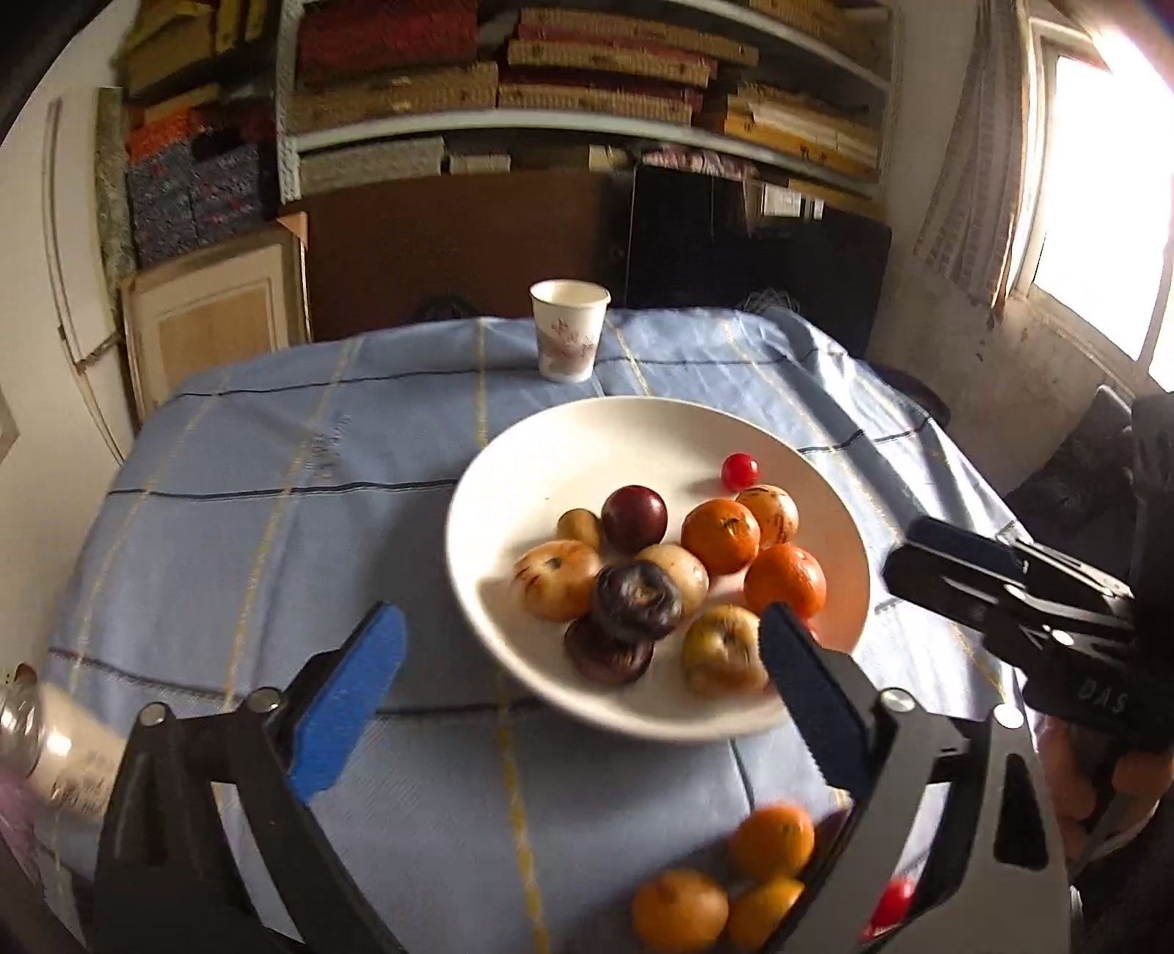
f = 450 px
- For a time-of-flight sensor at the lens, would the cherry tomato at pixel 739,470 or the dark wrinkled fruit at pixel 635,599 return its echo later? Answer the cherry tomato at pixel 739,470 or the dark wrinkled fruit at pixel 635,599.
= the cherry tomato
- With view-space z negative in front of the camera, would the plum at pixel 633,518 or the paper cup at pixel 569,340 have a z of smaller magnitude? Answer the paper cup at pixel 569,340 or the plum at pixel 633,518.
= the plum
